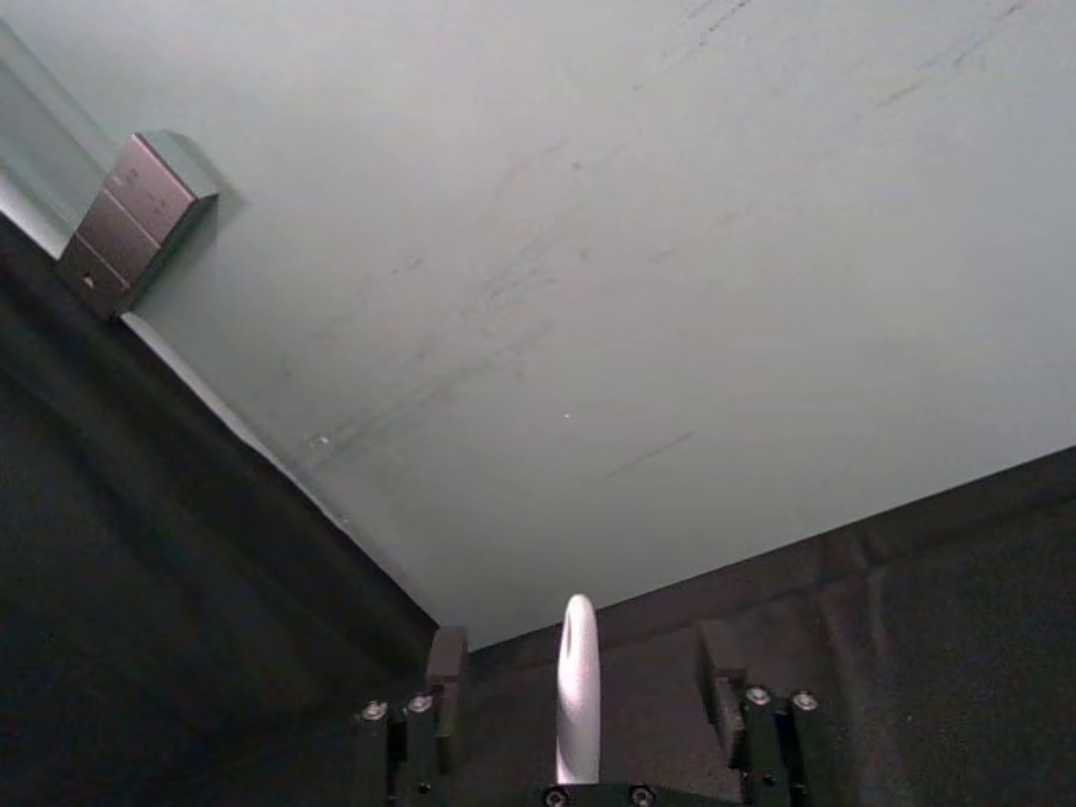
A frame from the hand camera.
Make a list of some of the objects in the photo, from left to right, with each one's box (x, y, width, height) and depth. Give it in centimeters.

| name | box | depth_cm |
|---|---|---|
| black fabric curtain | [0, 220, 435, 585] | 86.0 |
| gray metal block | [57, 131, 160, 187] | 72.1 |
| black fabric curtain | [146, 451, 930, 356] | 28.9 |

